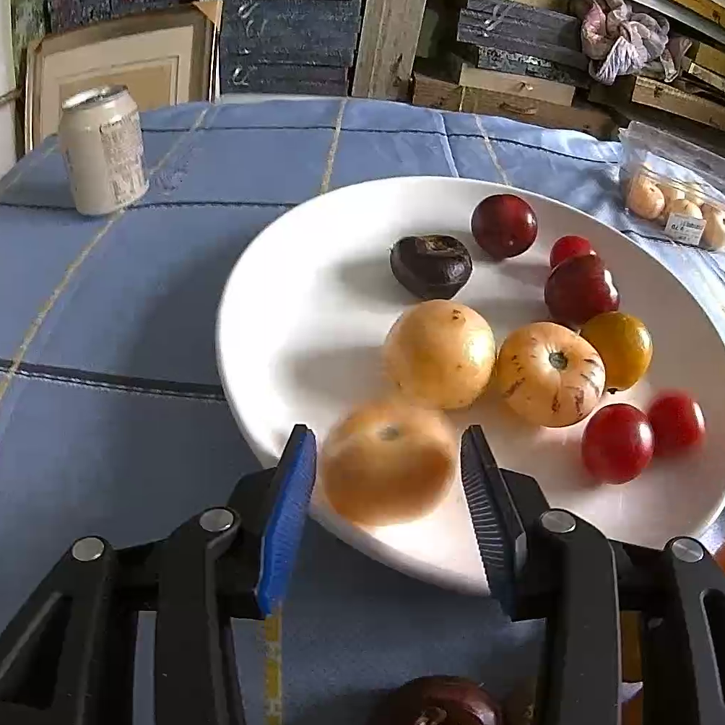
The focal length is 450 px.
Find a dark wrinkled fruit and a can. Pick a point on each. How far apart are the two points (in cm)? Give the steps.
Dark wrinkled fruit: pixel (432, 267), depth ≈ 22.2 cm
Can: pixel (100, 131), depth ≈ 23.2 cm
Gap across the image ≈ 24.0 cm
Depth gap = 23.2 - 22.2 = 1.0 cm
Distance = sqrt(gap across the image^2 + depth gap^2) = sqrt(24.0^2 + 1.0^2) = 24.0 cm
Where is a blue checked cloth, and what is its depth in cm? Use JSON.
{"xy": [32, 398], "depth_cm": 16.2}
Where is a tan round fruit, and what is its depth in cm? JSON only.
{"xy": [549, 375], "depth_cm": 16.4}
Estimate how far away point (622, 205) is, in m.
0.38
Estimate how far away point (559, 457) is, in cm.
17.2
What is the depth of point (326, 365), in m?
0.19
